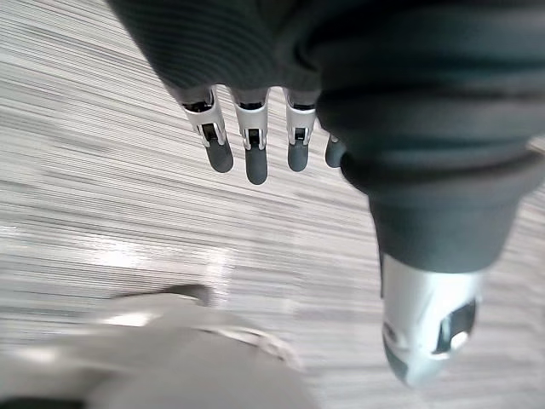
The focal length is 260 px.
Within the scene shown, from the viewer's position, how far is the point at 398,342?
78 mm

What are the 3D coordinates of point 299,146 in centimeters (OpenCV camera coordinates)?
(1.3, -4.5, 17.7)

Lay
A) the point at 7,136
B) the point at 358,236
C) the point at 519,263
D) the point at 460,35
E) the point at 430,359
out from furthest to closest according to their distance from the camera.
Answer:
1. the point at 519,263
2. the point at 358,236
3. the point at 7,136
4. the point at 430,359
5. the point at 460,35

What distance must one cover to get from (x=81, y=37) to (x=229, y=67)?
60.3 cm

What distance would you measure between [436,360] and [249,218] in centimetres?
51.1

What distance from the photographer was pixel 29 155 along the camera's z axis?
0.44 metres

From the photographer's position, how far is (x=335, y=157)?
0.16 m

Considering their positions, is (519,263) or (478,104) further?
(519,263)

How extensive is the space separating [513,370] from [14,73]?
1.51m

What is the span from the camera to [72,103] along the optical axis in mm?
466

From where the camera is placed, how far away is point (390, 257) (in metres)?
0.07

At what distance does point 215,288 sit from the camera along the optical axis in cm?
52.4

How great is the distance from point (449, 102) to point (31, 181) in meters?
0.60

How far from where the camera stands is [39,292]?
16.74 inches

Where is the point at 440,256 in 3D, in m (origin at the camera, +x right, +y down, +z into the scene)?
(0.038, 0.011, 0.062)

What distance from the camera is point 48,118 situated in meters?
0.45

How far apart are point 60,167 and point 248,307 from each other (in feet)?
1.42

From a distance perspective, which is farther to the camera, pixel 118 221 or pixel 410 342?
pixel 118 221

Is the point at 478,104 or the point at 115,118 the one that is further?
the point at 115,118

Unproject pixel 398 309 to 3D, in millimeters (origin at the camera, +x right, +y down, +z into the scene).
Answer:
(34, 28, 74)

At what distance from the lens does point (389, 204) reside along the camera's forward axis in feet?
0.20

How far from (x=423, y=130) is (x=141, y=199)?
0.53m

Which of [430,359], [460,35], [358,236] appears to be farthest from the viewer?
[358,236]
